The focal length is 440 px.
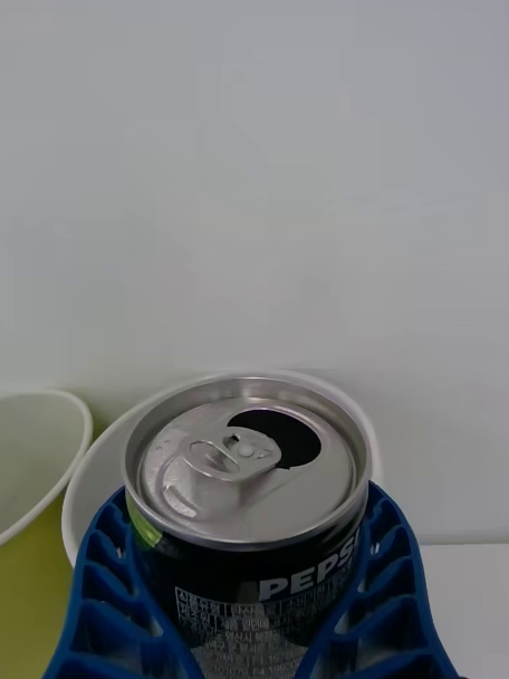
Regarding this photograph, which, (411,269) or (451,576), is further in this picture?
(451,576)

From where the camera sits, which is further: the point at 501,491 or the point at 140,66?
the point at 501,491

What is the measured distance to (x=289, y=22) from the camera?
269 millimetres

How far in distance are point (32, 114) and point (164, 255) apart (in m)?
0.13

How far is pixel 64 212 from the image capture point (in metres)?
0.33

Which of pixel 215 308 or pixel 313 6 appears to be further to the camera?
pixel 215 308

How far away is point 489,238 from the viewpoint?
0.30 meters

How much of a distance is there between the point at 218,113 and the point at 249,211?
0.07m

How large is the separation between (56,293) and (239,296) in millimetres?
154

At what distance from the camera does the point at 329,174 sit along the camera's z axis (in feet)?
0.98

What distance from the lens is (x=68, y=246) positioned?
342 mm

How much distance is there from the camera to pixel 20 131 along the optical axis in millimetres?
310

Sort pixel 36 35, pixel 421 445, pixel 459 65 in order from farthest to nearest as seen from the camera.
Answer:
pixel 421 445 > pixel 36 35 > pixel 459 65

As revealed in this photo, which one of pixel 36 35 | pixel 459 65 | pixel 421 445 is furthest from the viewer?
pixel 421 445

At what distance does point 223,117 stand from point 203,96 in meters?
0.02

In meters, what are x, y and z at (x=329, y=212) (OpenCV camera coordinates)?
(0.053, -0.090, 0.311)

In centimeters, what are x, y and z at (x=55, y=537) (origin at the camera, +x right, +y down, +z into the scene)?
(-13.5, 13.4, 29.2)

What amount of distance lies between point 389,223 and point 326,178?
5.4cm

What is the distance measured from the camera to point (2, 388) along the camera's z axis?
40.7cm

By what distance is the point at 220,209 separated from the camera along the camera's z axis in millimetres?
318

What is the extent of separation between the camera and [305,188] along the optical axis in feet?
1.00

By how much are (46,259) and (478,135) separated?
324mm

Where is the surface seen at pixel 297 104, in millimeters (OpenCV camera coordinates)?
(28, -154, 286)
